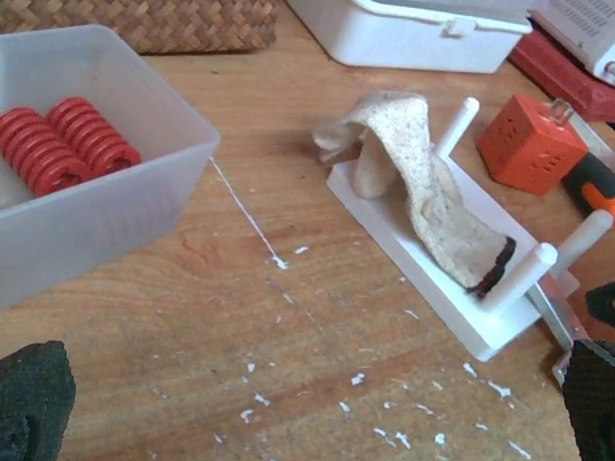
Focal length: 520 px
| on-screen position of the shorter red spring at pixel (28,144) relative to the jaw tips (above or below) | above |
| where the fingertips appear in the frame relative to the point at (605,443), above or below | above |
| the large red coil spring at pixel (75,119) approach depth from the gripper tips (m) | 0.203 |
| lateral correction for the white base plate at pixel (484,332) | right |
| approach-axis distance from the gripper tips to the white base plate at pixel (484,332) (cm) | 16.5 |
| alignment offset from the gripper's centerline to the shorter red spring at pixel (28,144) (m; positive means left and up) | (0.147, -0.023) |
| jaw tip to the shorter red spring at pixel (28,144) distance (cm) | 22.6 |
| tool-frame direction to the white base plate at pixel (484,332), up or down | down |
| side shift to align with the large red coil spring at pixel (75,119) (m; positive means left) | 0.136 |
